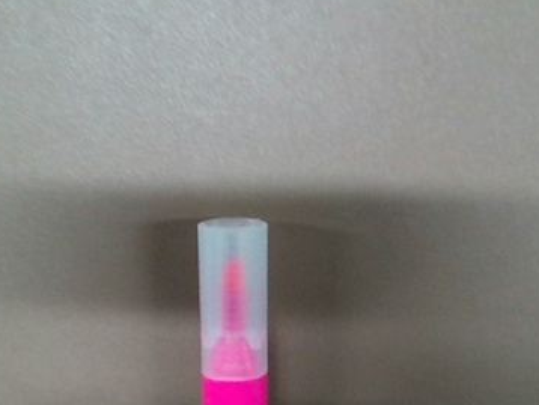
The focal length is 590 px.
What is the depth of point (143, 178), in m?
0.138
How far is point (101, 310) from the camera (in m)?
0.143
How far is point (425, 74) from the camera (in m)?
0.136
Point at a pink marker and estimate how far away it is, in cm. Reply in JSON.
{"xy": [231, 243], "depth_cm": 12.6}
